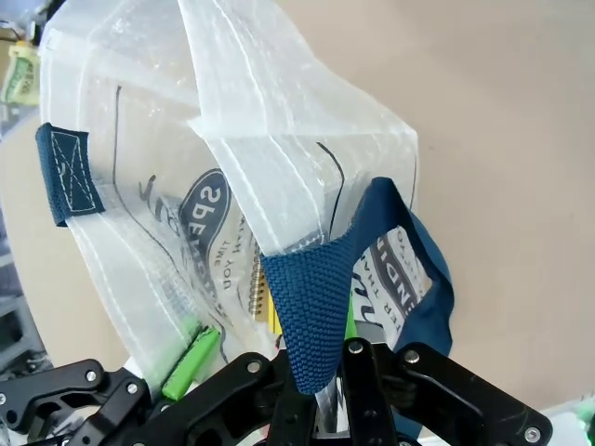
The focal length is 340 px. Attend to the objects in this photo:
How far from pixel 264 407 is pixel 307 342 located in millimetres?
29

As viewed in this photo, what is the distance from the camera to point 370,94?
13.00 inches

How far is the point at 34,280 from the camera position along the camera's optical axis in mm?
480

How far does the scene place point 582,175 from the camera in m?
0.298

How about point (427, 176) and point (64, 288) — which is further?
point (64, 288)

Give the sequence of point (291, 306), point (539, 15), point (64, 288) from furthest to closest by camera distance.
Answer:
point (64, 288) > point (539, 15) > point (291, 306)

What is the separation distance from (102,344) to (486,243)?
22.63 inches

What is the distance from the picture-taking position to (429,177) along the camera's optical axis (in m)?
0.337

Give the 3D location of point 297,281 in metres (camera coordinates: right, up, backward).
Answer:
(0.000, -0.014, -0.090)

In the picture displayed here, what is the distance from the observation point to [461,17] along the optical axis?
292mm

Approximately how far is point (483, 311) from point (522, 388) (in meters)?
0.156

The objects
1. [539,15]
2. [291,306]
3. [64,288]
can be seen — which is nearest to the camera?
[291,306]

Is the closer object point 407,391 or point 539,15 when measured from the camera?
point 407,391

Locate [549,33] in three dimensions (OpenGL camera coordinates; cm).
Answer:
(29.8, 23.3, -27.1)

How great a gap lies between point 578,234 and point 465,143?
19.1 cm

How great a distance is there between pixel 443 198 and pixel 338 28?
0.216 meters

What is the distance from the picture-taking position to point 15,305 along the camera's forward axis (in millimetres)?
1477

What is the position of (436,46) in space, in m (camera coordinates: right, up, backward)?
(0.149, 0.197, -0.307)

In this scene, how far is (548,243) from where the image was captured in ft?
1.061

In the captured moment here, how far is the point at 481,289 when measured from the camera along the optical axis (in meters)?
0.350

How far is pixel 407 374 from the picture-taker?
0.308ft

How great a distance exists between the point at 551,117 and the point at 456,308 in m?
0.252

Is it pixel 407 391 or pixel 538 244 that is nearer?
pixel 407 391
